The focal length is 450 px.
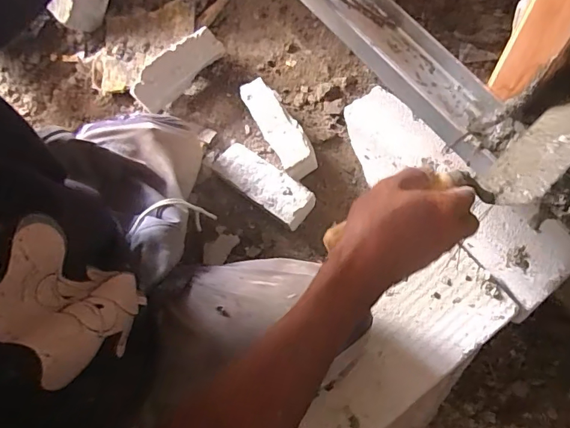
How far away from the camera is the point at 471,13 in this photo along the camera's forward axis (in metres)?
0.934

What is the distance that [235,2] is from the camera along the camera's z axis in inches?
38.03

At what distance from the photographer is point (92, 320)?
1.067 ft

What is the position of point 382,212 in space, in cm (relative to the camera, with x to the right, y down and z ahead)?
(7.2, -0.1, 32.5)

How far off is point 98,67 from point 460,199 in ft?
2.854

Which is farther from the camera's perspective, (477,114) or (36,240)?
(477,114)

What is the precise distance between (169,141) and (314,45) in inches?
15.08

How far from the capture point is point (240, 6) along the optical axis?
96.4cm

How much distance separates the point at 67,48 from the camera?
3.313 ft

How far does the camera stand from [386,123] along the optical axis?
25.61 inches

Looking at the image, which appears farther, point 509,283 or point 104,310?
point 509,283

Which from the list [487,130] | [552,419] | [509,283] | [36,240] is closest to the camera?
[36,240]

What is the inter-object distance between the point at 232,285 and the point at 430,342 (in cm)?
27.2

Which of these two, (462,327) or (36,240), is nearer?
(36,240)

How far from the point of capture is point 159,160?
0.661m

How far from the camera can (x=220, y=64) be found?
3.099 ft

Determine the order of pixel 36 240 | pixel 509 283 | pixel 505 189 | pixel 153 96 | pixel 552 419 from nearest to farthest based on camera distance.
pixel 36 240 → pixel 505 189 → pixel 509 283 → pixel 552 419 → pixel 153 96

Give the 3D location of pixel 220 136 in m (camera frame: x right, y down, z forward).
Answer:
(-0.120, -0.149, 0.894)

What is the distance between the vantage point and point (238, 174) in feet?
2.704

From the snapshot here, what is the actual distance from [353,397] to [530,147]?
1.220 feet

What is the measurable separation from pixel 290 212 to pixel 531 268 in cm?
39.2

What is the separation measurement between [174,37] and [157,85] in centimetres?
15.6

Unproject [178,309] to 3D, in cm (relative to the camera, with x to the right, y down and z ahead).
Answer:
(-10.8, 9.9, 48.9)
